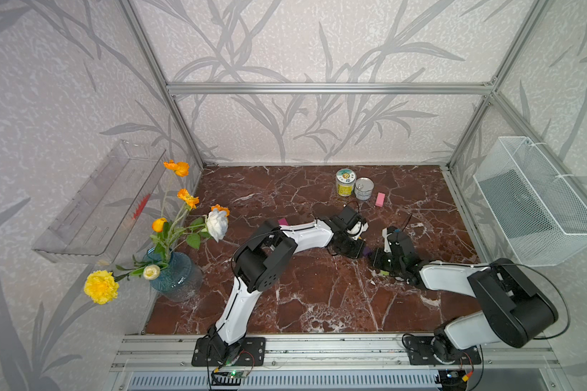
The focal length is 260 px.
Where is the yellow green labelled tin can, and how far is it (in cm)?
(345, 177), 106.9 cm
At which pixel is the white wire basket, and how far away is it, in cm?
(511, 179), 93.4 cm
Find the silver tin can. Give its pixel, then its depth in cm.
(364, 185), 107.9 cm
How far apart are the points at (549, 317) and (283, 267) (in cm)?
47.4
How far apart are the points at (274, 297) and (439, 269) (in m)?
0.517
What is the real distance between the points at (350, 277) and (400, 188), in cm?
47.3
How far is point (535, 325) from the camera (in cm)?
43.8
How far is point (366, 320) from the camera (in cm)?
80.8
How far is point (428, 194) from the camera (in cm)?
112.6
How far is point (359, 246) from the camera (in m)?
0.848
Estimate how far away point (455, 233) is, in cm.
100.4
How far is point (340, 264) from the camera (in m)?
0.922
